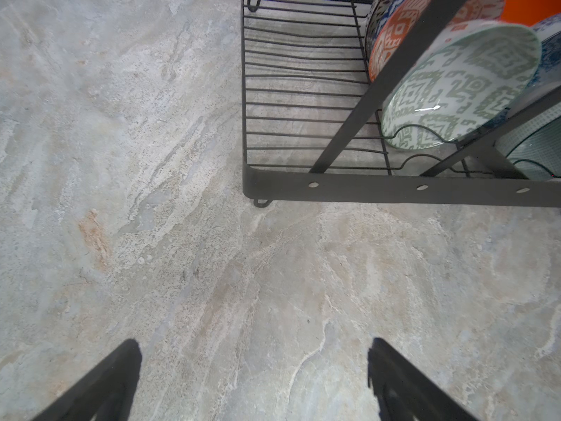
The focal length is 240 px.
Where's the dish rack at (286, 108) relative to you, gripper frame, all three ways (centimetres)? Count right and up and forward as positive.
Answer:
[+3.8, +6.6, +24.1]
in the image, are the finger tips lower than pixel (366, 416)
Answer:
no
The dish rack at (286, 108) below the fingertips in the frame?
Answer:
no
